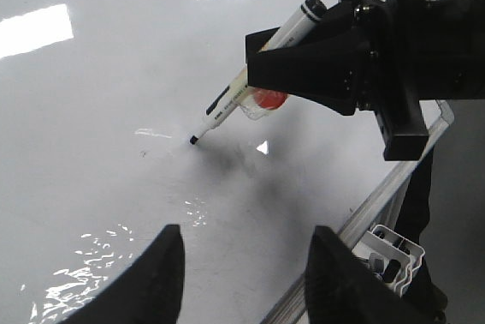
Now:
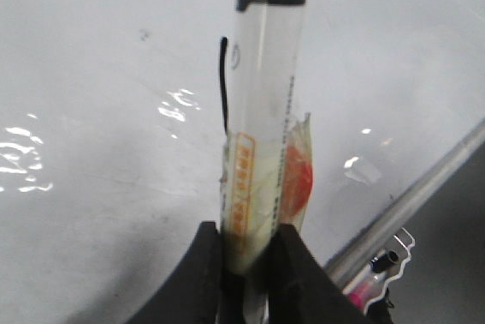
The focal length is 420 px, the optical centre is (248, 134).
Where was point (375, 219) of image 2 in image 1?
[342, 228]
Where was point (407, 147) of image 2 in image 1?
[355, 170]
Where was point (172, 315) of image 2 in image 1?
on the gripper
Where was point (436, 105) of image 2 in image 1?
[372, 133]
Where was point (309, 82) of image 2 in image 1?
[256, 145]
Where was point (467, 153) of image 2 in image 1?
[415, 161]
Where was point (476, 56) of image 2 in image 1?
hidden
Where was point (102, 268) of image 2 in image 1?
hidden
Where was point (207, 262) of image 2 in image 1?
on the gripper
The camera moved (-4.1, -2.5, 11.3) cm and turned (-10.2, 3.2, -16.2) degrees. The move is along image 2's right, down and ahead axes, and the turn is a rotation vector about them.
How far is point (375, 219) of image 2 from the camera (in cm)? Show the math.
Same point in image 1: (342, 228)
Lens distortion: small
Without the rotation = (342, 228) rotated by (10.2, -3.2, 16.2) degrees = (297, 170)
Parallax in x = 297 − 375 = -78 px
Pixels from centre = 297 − 248 = 49 px
Depth = (focal length × move right − pixels from centre × move ahead) / parallax = (420 × (-4.1) − 49 × 11.3) / (-78) = (-1722 − 553.7) / (-78) = -2275.7 / (-78) = 29.2 cm
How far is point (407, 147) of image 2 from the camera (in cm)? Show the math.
Same point in image 1: (355, 170)
Lens distortion: small
Without the rotation = (355, 170) rotated by (10.2, -3.2, 16.2) degrees = (327, 121)
Parallax in x = 327 − 407 = -80 px
Pixels from centre = 327 − 248 = 79 px
Depth = (focal length × move right − pixels from centre × move ahead) / parallax = (420 × (-4.1) − 79 × 11.3) / (-80) = (-1722 − 892.7) / (-80) = -2614.7 / (-80) = 32.7 cm
